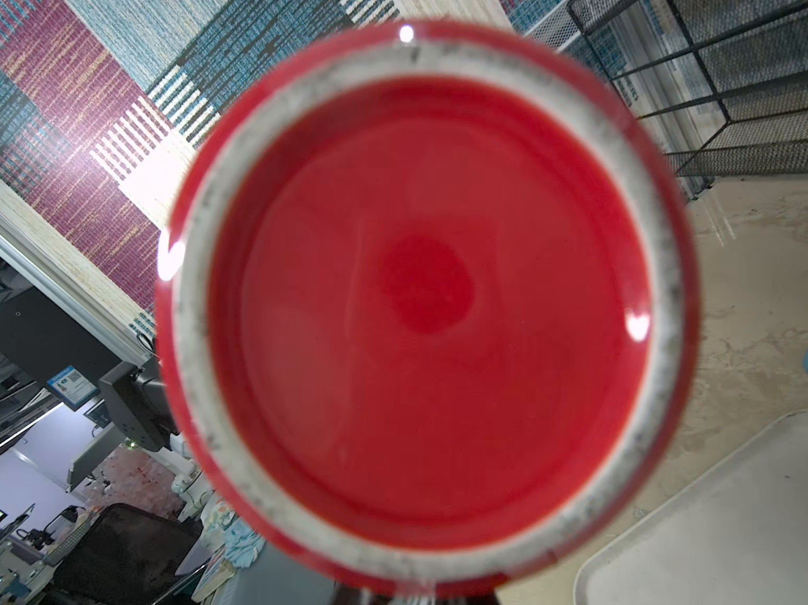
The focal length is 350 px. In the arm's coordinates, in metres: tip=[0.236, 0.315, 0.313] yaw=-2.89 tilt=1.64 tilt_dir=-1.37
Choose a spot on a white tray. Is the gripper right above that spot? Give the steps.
White tray: pixel (787, 543)
Going straight down, the gripper lands: below the picture
Gap right in the picture ≈ 0.118 m
Gap up in the picture ≈ 0.117 m
Picture right, in the arm's axes = (cos(yaw), sin(yaw)) = (cos(-2.89), sin(-2.89)) = (-0.969, -0.249)
Picture up, in the arm's axes = (-sin(yaw), cos(yaw)) = (0.249, -0.969)
Move = gap right * picture right + gap up * picture up = 0.118 * (-0.969, -0.249) + 0.117 * (0.249, -0.969) = (-0.085, -0.143) m
New position = tip + move = (0.236, 0.315) + (-0.085, -0.143) = (0.151, 0.172) m
Length of the move = sqrt((-0.085)^2 + (-0.143)^2) = 0.166 m
Lined up (within 0.02 m)? 0.166 >= 0.02, so no
